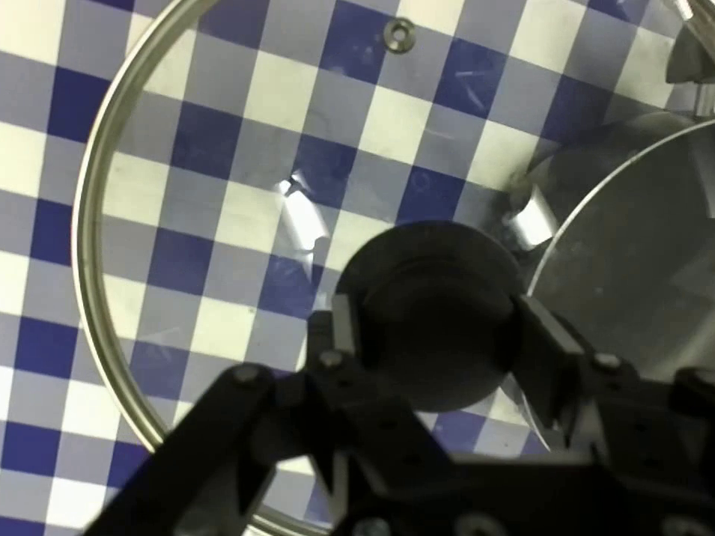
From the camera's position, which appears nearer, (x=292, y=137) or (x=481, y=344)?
(x=481, y=344)

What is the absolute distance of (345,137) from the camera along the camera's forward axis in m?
0.380

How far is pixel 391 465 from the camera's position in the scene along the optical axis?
0.087m

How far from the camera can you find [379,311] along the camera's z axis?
0.497 ft

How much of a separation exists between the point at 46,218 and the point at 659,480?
1.293 ft

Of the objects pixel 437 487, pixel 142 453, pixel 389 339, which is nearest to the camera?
pixel 437 487

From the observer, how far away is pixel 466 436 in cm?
46.2

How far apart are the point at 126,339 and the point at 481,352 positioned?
328 millimetres

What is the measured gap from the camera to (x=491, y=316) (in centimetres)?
15.1

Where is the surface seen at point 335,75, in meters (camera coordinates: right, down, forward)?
(-0.015, -0.128, 0.367)

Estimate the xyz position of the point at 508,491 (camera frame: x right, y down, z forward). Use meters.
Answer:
(0.024, 0.036, 0.090)

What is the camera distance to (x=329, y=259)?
0.406 meters

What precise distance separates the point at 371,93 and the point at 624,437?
31.6 cm

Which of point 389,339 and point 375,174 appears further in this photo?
point 375,174

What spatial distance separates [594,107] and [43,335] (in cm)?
42.8

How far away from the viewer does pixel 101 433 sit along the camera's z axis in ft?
1.401

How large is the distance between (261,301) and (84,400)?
16.0cm

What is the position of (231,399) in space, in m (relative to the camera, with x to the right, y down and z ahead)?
(-0.025, 0.026, 0.108)

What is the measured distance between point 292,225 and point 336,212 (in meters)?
0.033

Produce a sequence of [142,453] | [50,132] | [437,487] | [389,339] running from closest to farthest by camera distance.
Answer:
[437,487] → [389,339] → [50,132] → [142,453]

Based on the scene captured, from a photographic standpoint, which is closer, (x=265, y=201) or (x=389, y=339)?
(x=389, y=339)

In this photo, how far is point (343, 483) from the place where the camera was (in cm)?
10.7

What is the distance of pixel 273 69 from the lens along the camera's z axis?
1.185 feet
